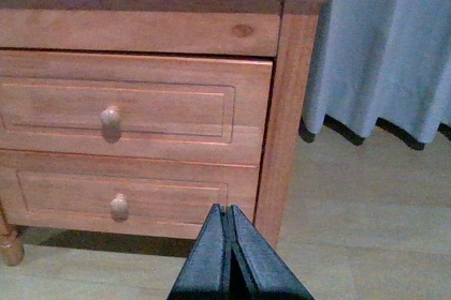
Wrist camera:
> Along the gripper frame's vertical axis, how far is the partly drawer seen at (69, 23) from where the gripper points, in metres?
Down by 0.071 metres.
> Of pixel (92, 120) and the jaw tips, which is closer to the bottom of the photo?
The jaw tips.
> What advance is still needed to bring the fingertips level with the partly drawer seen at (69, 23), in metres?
0.395 metres.
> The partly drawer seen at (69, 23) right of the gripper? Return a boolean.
False
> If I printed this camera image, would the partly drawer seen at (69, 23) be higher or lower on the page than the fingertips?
Higher.
